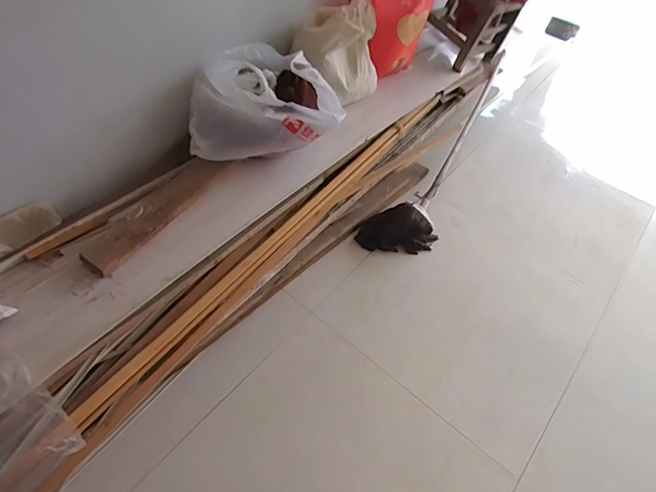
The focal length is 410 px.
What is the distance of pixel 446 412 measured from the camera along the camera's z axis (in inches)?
50.99

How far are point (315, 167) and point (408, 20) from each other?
0.662 meters

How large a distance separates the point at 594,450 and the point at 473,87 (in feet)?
5.260

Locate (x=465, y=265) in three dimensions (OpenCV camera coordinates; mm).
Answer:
(536, 76, 1620)

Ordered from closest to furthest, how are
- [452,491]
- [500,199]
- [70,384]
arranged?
[70,384]
[452,491]
[500,199]

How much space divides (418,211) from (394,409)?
2.394 feet

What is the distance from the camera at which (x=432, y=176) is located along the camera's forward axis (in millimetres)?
1890

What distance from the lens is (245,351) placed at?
134.8 centimetres

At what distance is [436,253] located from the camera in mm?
1633

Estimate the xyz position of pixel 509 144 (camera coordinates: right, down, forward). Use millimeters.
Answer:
(910, -509, 2085)

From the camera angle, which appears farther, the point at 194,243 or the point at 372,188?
the point at 372,188

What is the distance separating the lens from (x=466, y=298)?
1528 millimetres

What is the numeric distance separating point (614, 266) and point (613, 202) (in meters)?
0.337

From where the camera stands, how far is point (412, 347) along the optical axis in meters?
1.415

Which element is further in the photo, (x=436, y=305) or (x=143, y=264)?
(x=436, y=305)

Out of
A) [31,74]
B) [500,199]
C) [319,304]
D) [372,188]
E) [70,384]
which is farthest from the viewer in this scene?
[500,199]

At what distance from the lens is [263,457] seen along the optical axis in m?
1.233

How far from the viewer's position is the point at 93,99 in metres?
0.998

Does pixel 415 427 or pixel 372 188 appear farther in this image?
pixel 372 188

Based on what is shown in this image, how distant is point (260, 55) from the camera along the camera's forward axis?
3.971ft

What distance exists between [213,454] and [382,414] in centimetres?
52.6

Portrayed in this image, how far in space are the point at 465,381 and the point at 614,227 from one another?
97.8cm

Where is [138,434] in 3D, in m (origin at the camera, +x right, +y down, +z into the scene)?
(-0.535, 0.535, 1.157)
